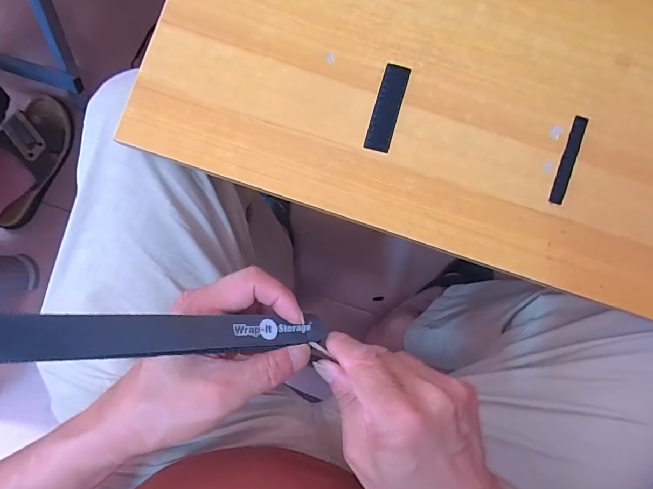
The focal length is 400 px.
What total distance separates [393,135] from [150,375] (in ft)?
0.76

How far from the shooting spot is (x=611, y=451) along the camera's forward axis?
33.1cm

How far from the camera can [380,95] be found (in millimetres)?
306

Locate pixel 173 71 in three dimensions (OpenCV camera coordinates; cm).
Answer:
(-11.7, -13.3, 30.5)

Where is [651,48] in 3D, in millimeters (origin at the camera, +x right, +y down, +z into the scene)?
(256, -154, 314)

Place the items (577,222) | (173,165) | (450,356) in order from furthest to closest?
1. (450,356)
2. (173,165)
3. (577,222)

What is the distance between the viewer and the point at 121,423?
22.5cm

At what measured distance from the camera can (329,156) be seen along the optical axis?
302 millimetres

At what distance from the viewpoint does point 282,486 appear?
0.837ft

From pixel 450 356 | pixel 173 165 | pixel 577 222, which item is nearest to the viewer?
pixel 577 222

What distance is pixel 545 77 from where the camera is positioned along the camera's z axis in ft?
1.01

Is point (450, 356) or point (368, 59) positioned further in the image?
point (450, 356)

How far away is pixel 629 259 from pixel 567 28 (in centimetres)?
18.5

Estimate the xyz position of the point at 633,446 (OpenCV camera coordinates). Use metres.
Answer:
(0.253, 0.166, 0.328)

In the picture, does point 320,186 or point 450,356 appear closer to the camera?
point 320,186

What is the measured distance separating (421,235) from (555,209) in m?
0.10

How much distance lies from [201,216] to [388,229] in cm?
16.2

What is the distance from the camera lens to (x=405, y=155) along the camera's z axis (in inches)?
11.91

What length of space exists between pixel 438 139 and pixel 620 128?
0.14m

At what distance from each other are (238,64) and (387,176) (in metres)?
0.14

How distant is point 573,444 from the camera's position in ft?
1.10

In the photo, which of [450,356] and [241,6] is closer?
[241,6]

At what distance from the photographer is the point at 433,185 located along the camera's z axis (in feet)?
0.99
